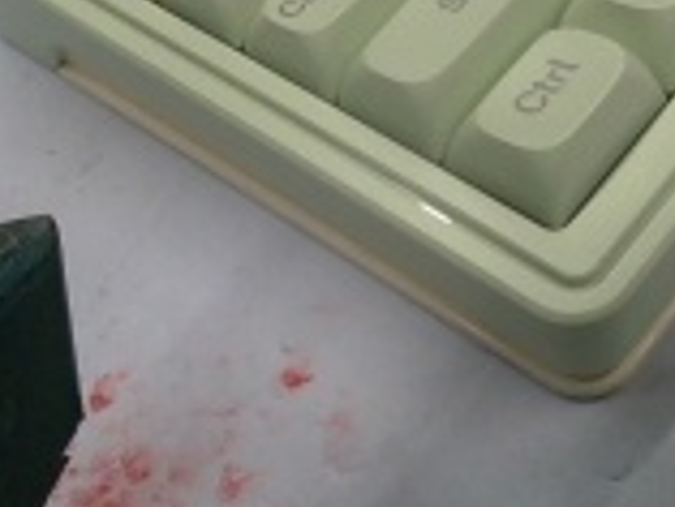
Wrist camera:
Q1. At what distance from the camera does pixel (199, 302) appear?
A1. 14.9 cm

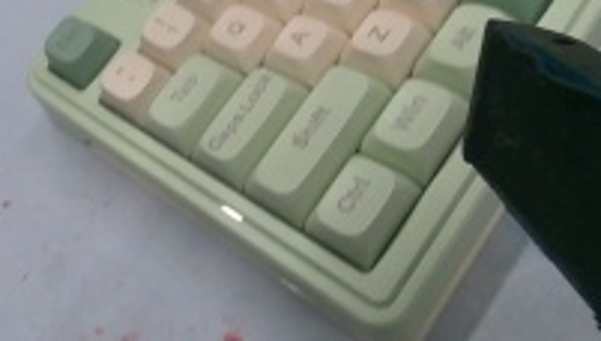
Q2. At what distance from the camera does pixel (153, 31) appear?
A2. 18.4 cm

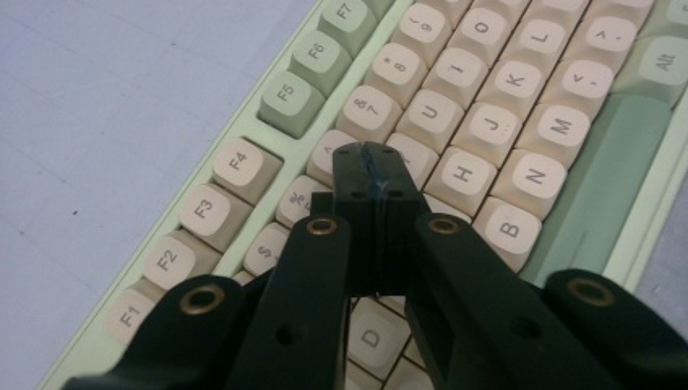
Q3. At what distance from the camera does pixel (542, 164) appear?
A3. 10.7 cm

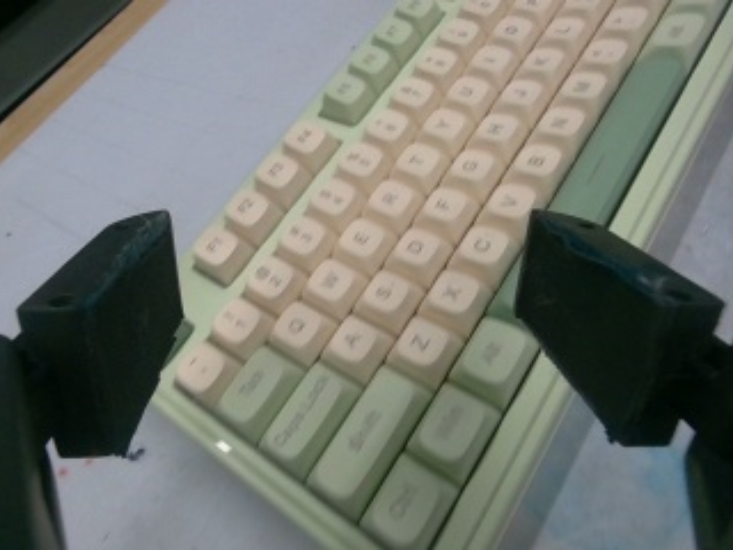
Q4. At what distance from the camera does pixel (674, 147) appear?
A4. 17.3 cm

